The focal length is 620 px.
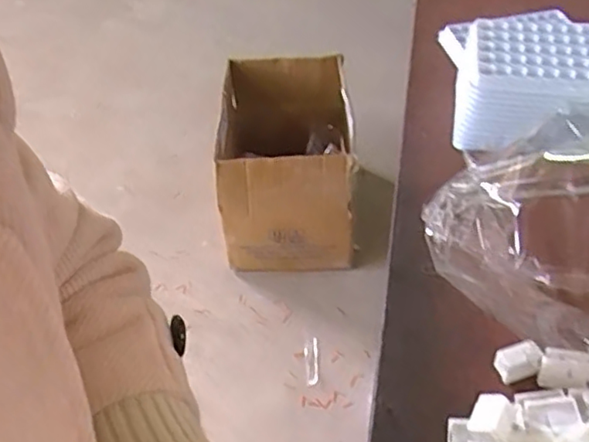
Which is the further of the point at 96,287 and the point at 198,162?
the point at 198,162

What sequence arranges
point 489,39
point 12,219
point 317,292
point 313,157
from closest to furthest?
point 12,219 < point 489,39 < point 313,157 < point 317,292

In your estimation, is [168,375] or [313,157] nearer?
[168,375]

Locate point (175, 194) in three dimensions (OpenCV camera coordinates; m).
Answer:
(-0.315, -0.070, 1.620)

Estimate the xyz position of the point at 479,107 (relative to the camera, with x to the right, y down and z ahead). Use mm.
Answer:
(147, -90, 498)

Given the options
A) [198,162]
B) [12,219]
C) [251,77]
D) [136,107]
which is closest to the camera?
[12,219]

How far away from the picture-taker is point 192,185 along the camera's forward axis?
1.617 meters

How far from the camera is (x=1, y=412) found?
215 mm

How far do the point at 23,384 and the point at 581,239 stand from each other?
433mm

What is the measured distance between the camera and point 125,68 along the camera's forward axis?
2114mm

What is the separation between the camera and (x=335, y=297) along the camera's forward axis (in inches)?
51.61

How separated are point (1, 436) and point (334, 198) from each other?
3.247 feet

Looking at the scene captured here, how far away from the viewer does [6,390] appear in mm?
221

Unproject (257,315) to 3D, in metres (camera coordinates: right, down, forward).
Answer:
(-0.079, 0.199, 1.290)

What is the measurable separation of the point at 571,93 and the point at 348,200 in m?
0.723

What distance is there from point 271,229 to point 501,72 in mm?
788

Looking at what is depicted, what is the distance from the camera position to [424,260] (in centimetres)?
44.4

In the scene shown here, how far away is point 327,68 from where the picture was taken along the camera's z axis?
1.369m

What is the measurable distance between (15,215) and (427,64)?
1.644 ft

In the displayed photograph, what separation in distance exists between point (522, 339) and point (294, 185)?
839 millimetres

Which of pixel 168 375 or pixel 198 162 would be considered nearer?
pixel 168 375

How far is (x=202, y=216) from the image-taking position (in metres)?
1.522

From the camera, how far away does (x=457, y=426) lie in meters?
0.347
